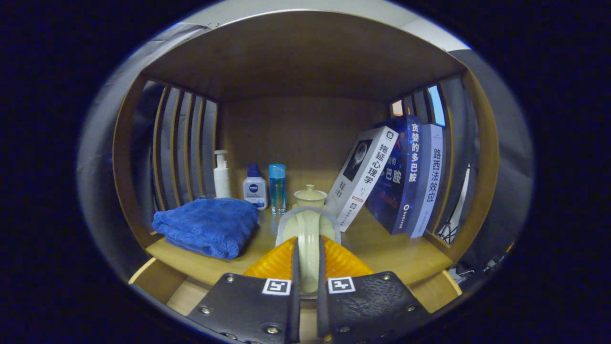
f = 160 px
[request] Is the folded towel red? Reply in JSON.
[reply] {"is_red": false, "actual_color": "blue"}
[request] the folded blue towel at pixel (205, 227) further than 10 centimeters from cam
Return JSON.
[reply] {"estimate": true}
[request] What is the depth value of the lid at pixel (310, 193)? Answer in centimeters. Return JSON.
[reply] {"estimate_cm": 36.1}
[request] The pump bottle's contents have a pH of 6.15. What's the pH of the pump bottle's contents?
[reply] The pump bottle's contents have a pH of 6.15.
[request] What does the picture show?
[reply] A gripper with orange-lined jaws reaches into a wooden shelf holding a folded cloth, toiletry bottles, a pale lidded pot and some leaning books.
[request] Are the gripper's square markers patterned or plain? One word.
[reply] Patterned
